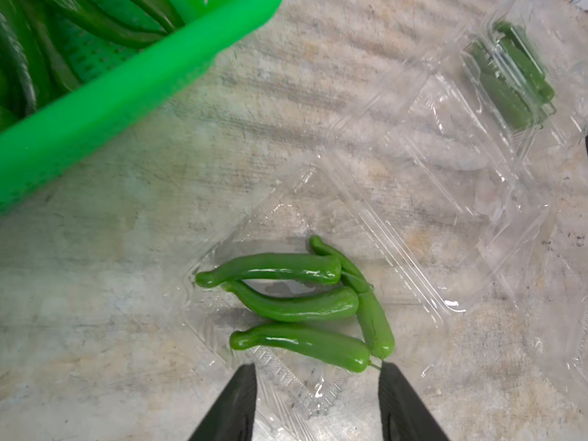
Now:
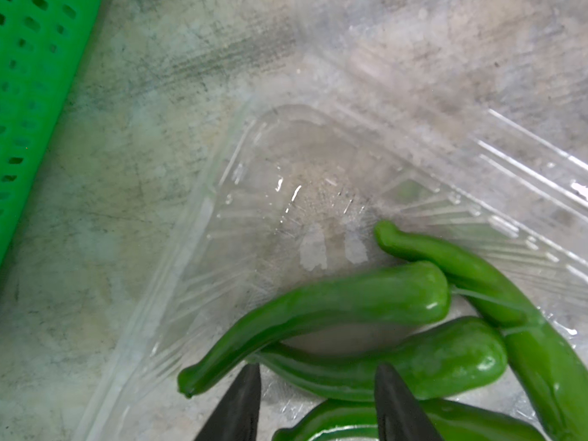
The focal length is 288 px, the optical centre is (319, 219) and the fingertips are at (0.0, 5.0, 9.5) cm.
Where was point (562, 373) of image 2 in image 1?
[377, 313]
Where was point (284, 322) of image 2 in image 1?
[259, 266]
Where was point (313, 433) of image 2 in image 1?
[254, 337]
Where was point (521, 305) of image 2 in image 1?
[367, 283]
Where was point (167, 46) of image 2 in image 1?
[230, 107]
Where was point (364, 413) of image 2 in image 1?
[285, 328]
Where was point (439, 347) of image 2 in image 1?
[332, 294]
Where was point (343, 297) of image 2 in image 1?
[293, 261]
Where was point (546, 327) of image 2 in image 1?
[375, 295]
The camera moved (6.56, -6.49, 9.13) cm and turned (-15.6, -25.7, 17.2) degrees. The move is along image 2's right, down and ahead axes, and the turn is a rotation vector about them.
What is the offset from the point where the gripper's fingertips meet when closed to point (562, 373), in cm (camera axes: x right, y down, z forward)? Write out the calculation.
In image 1: (377, 313)
Lens distortion: small
Without the rotation = (377, 313) rotated by (15.6, 25.7, -17.2) degrees = (549, 196)
Disparity in y = 196 - 373 = -177 px
Pixels from centre = 196 - 219 = -23 px
Depth = (focal length · move down - pixels from centre · move ahead) / disparity = (288 · (-6.49) - (-23) · 9.13) / (-177) = (-1869.12 - (-209.99)) / (-177) = -1659.13 / (-177) = 9.4 cm
Right of the camera ≈ 7.9 cm
Down from the camera ≈ 4.7 cm
From the fingertips = (right, down, depth) - fingertips = (7.9, 4.7, 9.4) - (0.0, 5.0, 9.5) = (7.9, -0.3, -0.1) cm
Between the fingers? no
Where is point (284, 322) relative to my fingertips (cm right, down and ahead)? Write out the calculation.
In image 1: (259, 266)
Lens distortion: small
Without the rotation = (259, 266) rotated by (15.6, 25.7, -17.2) degrees = (394, 183)
Disparity in y = 183 - 322 = -139 px
Pixels from centre = 183 - 219 = -36 px
Depth = (focal length · move down - pixels from centre · move ahead) / disparity = (288 · (-6.49) - (-36) · 9.13) / (-139) = (-1869.12 - (-328.68)) / (-139) = -1540.44 / (-139) = 11.1 cm
Right of the camera ≈ -1.4 cm
Down from the camera ≈ 3.7 cm
From the fingertips = (right, down, depth) - fingertips = (-1.4, 3.7, 11.1) - (0.0, 5.0, 9.5) = (-1.4, -1.3, 1.6) cm
Between the fingers? no
